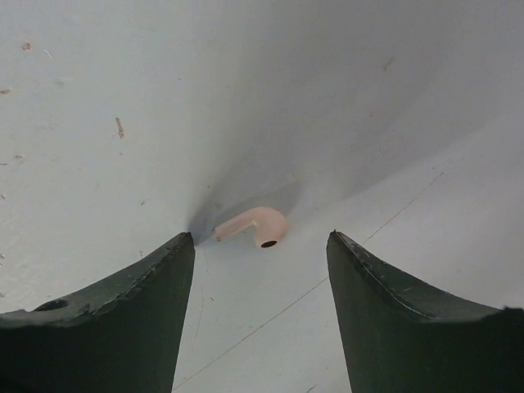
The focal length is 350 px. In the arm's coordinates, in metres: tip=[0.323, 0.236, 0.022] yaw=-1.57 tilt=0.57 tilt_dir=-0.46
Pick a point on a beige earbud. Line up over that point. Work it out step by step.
Beige earbud: pixel (266, 219)
Spot straight below the gripper: (254, 229)
Offset right in the image: about 0.005 m
Offset up in the image: about 0.004 m
Image right, in the arm's axes = (cos(yaw), sin(yaw)) = (cos(-1.57), sin(-1.57)) = (0.001, -1.000)
Image up, in the arm's axes = (-sin(yaw), cos(yaw)) = (1.000, 0.001)
Move = offset right * image right + offset up * image up = 0.005 * (0.001, -1.000) + 0.004 * (1.000, 0.001) = (0.004, -0.005) m
New position = tip + move = (0.323, 0.236) + (0.004, -0.005) = (0.327, 0.231) m
Distance to move = sqrt(0.004^2 + (-0.005)^2) = 0.006 m
Lined up before the move (within 0.02 m)? 0.006 < 0.02, so yes
